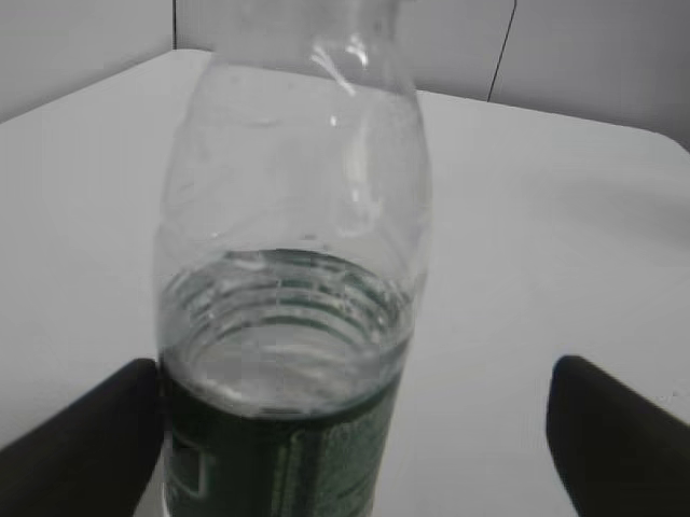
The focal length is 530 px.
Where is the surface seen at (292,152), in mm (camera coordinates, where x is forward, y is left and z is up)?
(434, 43, 73)

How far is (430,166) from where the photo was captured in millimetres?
444

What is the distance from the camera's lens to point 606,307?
0.980 feet

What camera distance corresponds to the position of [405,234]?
1.119ft

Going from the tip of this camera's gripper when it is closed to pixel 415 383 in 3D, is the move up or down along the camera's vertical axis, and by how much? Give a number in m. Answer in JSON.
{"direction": "down", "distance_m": 0.027}

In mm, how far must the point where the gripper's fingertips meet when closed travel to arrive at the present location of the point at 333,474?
18

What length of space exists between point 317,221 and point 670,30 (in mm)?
488

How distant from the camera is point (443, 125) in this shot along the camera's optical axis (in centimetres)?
53.8

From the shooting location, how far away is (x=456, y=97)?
0.63 metres

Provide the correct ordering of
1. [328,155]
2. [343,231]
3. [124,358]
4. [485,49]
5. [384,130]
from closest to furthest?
[124,358] < [343,231] < [328,155] < [384,130] < [485,49]

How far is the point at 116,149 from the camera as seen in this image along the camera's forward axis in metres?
0.39

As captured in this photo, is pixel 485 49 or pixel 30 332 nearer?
pixel 30 332

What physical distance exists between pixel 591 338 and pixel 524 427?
8.1cm

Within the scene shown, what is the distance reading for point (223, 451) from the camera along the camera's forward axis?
112 mm

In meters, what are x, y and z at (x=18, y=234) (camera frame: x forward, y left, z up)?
(0.285, 0.174, 0.004)

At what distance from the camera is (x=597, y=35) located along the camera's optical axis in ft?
1.95

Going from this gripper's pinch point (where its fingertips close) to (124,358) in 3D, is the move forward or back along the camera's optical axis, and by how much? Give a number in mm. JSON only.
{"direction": "forward", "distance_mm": 101}

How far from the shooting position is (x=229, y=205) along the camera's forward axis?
1.137ft

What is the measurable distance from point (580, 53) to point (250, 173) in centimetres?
43.1

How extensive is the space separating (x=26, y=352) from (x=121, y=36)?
435 millimetres

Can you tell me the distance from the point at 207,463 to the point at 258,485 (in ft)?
0.04

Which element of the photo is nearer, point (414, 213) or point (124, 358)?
point (124, 358)

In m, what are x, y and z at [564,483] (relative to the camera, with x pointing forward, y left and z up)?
(0.113, -0.046, -0.051)

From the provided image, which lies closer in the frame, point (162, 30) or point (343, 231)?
point (343, 231)

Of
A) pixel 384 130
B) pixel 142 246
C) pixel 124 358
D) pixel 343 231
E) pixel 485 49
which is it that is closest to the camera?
pixel 124 358

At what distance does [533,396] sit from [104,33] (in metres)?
0.51

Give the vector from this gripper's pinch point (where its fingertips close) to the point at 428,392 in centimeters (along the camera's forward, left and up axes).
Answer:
(10.7, -3.3, -2.9)
